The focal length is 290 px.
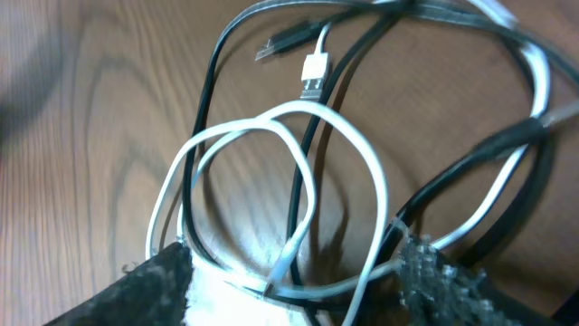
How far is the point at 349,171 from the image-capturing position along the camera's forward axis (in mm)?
142

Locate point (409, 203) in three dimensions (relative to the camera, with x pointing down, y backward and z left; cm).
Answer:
(1.8, -12.7, -5.3)

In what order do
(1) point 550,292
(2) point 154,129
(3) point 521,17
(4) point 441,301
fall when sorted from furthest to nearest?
(2) point 154,129, (3) point 521,17, (1) point 550,292, (4) point 441,301

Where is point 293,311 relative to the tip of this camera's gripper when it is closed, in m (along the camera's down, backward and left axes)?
(0.031, -0.034, -0.003)

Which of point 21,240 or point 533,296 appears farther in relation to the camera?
point 21,240

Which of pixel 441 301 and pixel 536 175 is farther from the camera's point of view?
pixel 536 175

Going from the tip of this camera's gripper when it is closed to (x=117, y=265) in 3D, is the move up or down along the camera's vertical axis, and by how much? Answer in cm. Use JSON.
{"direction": "down", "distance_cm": 2.7}

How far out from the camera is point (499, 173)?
0.119m

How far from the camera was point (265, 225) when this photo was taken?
14.8 centimetres

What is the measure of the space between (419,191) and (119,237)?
0.568 feet

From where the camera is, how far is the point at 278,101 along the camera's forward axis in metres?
0.173

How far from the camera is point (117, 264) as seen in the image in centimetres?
17.4

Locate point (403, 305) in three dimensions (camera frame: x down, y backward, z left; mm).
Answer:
(57, -115, -46)

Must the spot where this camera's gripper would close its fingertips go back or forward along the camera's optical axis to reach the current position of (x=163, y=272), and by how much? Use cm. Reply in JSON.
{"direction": "back", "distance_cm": 2.0}

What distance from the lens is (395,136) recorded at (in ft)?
0.460

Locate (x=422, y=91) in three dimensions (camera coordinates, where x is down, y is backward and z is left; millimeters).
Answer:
(-35, -143, -66)

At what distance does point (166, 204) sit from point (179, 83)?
0.089 m

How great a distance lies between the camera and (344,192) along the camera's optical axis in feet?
0.458

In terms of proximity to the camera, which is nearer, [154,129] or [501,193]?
[501,193]

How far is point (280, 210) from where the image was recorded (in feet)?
0.485

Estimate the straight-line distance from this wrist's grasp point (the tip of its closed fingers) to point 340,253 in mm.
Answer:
44

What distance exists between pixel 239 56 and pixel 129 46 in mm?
120

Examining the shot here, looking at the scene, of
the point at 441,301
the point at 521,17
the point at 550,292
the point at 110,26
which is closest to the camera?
the point at 441,301

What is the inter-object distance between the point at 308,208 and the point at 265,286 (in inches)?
1.63

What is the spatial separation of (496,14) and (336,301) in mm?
154

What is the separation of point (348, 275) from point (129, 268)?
0.415 feet

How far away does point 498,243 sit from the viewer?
0.365 ft
